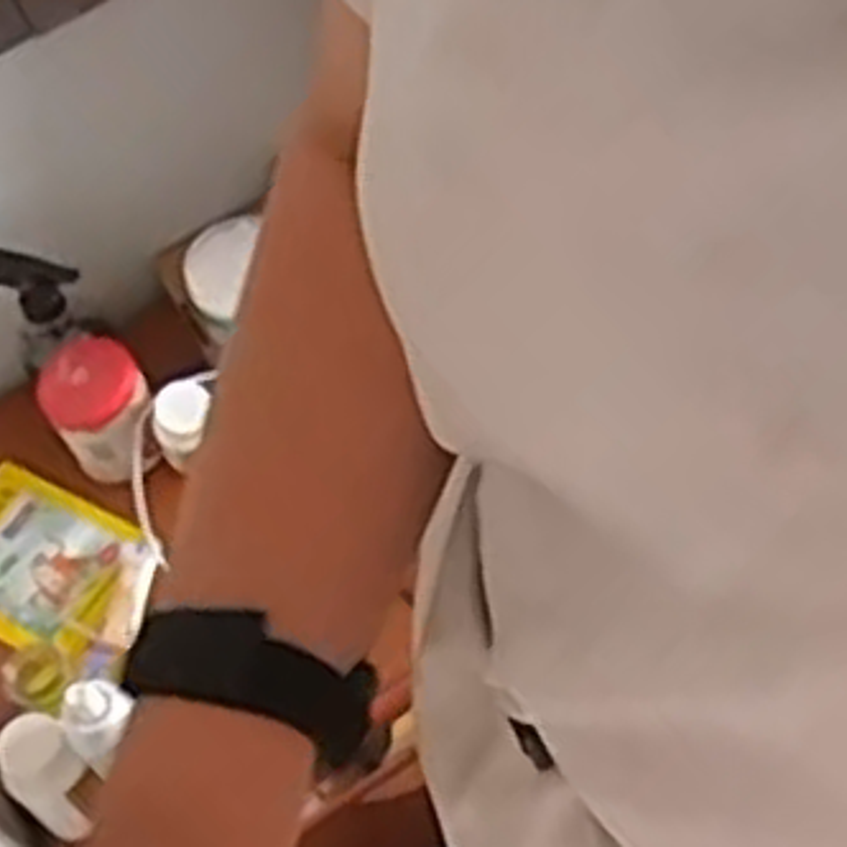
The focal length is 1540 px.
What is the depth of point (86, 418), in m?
1.051
